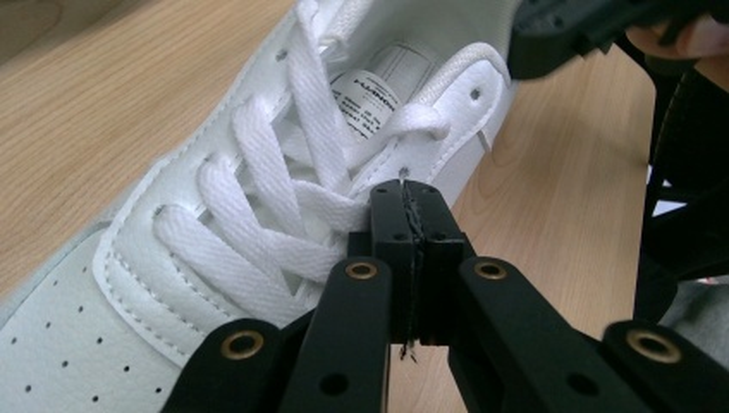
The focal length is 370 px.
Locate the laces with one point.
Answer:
(260, 214)

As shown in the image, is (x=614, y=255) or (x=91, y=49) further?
(x=614, y=255)

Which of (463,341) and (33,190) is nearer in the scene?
(463,341)

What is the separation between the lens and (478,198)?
0.736ft

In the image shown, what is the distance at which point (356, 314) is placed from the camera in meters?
0.061

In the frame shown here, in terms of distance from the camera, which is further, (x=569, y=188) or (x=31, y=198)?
(x=569, y=188)

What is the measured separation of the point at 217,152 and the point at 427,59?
0.088m

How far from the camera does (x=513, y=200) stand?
23.5cm

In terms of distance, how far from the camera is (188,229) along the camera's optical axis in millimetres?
95

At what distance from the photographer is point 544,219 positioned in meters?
0.240

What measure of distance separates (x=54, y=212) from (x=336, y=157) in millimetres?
110

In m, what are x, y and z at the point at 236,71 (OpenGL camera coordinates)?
(-0.066, 0.069, -0.191)

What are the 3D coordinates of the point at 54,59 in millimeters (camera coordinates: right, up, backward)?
(-131, 62, -157)

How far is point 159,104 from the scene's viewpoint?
16.7 cm

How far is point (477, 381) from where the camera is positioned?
0.070 metres

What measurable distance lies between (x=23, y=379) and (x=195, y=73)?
138 mm

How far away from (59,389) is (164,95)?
0.125 meters

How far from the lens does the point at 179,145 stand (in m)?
0.164
